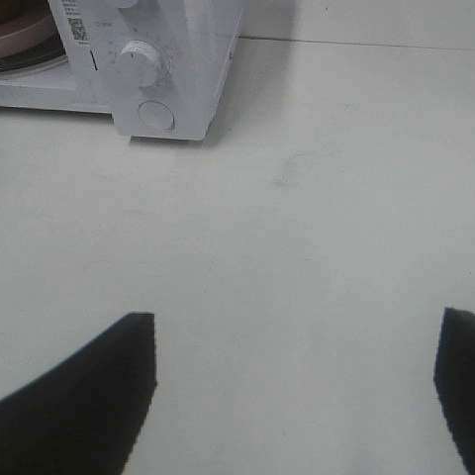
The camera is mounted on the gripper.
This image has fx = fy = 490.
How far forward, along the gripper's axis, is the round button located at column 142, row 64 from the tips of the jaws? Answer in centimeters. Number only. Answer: 36.1
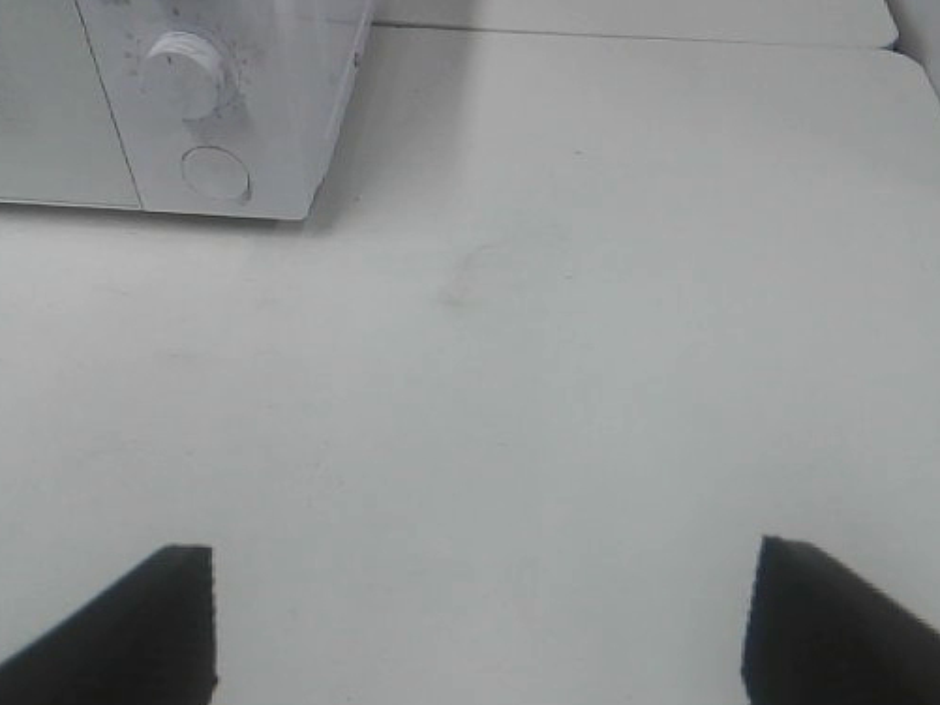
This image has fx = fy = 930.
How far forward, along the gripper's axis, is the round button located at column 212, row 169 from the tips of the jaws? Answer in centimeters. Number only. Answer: 40.4
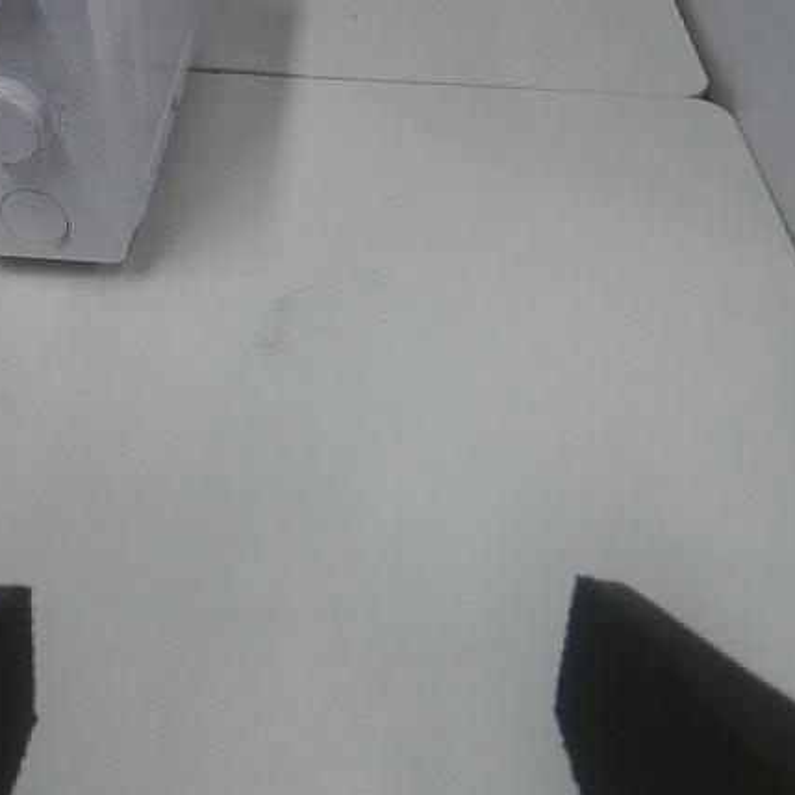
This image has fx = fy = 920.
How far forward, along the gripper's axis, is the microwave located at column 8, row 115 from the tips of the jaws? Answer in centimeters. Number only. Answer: 36.0
